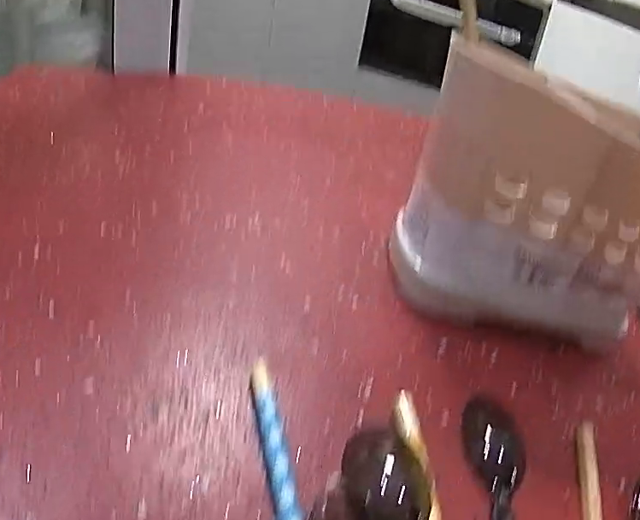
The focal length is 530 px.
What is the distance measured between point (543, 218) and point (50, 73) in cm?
51.8

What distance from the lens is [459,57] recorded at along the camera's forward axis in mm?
226

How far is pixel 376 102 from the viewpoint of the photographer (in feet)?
6.46

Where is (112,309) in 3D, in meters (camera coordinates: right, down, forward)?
(-0.094, 0.021, 0.227)

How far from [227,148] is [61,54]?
471 millimetres

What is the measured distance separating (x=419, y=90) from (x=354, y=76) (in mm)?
243

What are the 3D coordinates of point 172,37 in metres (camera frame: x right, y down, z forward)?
(-0.149, -0.259, 0.545)

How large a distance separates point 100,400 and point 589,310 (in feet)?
0.85

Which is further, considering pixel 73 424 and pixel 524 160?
pixel 524 160

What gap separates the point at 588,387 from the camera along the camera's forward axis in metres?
0.26

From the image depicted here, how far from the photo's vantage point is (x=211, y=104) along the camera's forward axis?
1.554 ft

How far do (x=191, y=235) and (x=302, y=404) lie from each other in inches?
4.96

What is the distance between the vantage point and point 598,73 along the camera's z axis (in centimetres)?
89.1

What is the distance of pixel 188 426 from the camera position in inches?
7.26

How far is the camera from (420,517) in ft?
0.55

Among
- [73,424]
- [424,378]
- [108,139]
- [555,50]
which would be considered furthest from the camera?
[555,50]

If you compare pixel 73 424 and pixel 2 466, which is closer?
pixel 2 466

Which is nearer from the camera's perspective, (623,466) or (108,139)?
(623,466)

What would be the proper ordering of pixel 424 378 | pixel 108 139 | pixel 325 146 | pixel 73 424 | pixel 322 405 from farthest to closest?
1. pixel 325 146
2. pixel 108 139
3. pixel 424 378
4. pixel 322 405
5. pixel 73 424

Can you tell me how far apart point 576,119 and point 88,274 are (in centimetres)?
24.0

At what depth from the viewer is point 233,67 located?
1.99 meters

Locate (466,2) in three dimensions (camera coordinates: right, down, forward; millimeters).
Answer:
(81, -137, 247)

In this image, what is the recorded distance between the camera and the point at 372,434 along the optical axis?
0.20 metres
